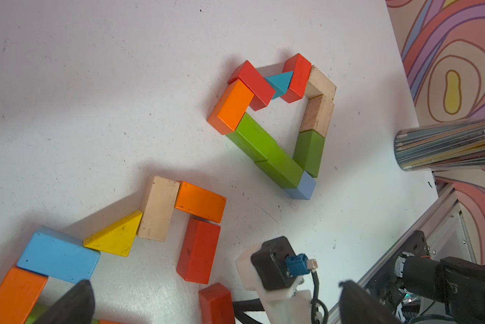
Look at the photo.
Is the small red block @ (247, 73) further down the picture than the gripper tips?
no
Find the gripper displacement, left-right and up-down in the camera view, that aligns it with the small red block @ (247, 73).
right 4.5 cm, up 2.8 cm
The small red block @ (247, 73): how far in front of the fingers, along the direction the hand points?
27.4 cm
